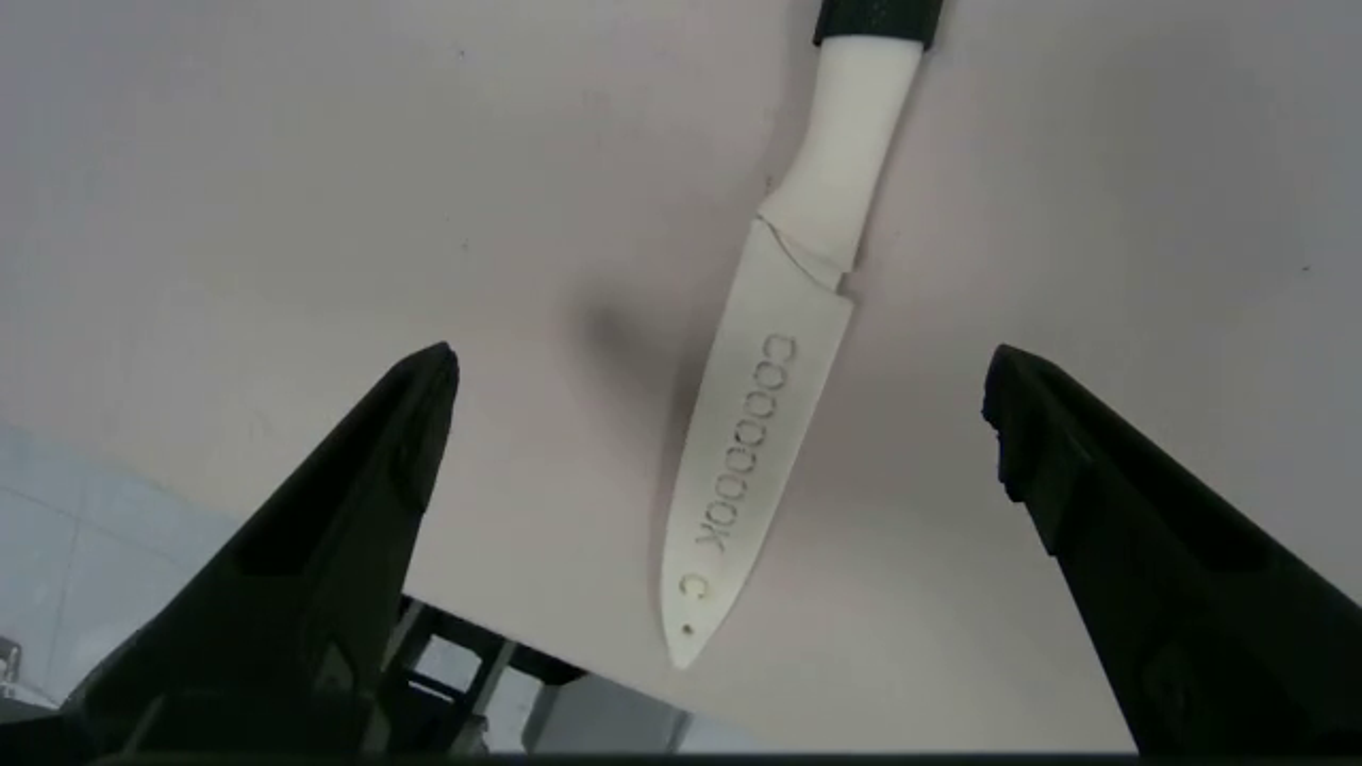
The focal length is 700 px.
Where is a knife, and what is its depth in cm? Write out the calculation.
Pixel: (788, 311)
Edge pixels: (726, 308), (840, 344)
Span in pixels = sqrt((840 - 726)**2 + (344 - 308)**2) = 120 px
True span ~ 2.5 cm
Depth = focal length * true span / span in pixels = 700 * 2.5 / 120 = 14.6 cm
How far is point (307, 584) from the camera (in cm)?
7.1
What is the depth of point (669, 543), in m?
0.17
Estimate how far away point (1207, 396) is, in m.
0.14
